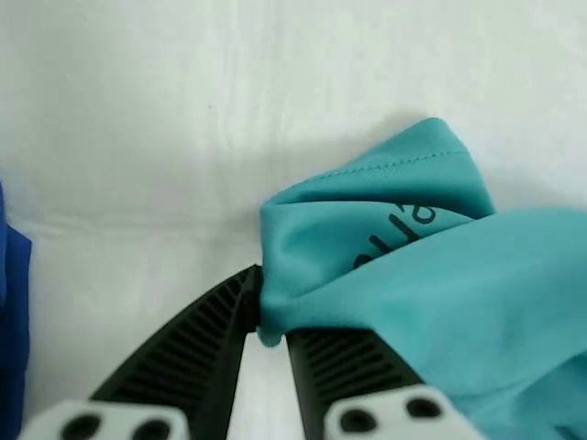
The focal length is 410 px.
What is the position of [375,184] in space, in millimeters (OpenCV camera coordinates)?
(27, -12, 138)

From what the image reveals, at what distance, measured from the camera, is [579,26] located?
14.6 cm

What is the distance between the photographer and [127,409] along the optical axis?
74mm

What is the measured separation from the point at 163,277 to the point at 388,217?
0.313 feet

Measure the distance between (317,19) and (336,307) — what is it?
0.353 feet

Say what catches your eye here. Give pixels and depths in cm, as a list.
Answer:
- teal shirt (386, 247): 13.5 cm

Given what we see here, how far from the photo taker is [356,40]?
0.15m

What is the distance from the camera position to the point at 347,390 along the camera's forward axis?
8.6 cm

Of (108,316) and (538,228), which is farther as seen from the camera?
(108,316)

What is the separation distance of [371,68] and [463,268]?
7.9 cm

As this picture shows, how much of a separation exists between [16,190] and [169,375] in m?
0.13

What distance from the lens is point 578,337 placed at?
14.5cm

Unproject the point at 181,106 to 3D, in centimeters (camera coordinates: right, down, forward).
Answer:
(-4.4, -4.5, 16.3)

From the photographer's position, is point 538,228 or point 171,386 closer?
point 171,386

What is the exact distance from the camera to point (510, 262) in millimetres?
138

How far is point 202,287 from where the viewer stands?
17.0cm

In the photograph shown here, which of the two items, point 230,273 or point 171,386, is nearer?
point 171,386

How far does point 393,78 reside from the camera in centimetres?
15.4
